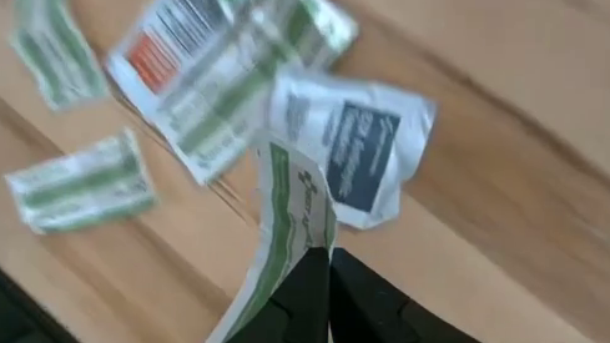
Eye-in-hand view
Input: 5 centimeters of clearance, enough for the dark blue label?
Output: yes
Input: need distance the dark blue label at column 367, row 146 to the table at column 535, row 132
Output: 5.1 centimeters
Input: What is the longest dimension of the dark blue label?
Output: 3.5 centimeters
